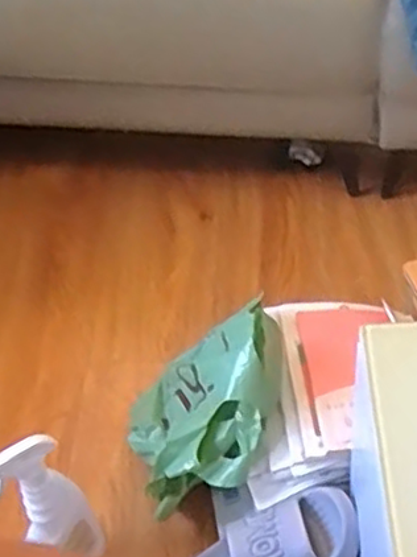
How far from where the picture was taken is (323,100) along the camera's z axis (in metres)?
1.450

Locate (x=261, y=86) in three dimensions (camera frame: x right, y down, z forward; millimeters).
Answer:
(99, -323, 1450)

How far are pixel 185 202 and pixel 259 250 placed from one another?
17.3cm

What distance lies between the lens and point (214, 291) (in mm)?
1370

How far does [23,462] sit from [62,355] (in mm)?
446

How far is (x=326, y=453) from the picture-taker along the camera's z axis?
0.880m

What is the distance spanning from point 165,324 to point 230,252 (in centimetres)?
20.2

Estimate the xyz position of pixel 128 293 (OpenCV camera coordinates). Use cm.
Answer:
(-12.9, 3.1, 135.8)

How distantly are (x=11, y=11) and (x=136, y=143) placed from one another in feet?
0.936

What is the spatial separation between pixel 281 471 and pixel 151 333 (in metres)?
0.454

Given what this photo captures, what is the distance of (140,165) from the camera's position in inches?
61.92

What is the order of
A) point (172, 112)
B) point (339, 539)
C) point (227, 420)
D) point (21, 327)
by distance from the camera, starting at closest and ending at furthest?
point (339, 539), point (227, 420), point (21, 327), point (172, 112)

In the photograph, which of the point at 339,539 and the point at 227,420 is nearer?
the point at 339,539

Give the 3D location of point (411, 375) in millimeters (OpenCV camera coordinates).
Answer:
(191, 90, 726)

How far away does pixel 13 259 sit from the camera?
4.663 ft

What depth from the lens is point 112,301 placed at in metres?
1.344

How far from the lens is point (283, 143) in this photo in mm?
1537

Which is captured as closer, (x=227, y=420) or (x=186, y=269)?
(x=227, y=420)

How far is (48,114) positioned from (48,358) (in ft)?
1.654

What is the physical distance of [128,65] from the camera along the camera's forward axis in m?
1.458

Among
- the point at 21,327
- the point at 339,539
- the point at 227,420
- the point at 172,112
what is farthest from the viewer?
the point at 172,112

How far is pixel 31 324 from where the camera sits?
1.316 meters
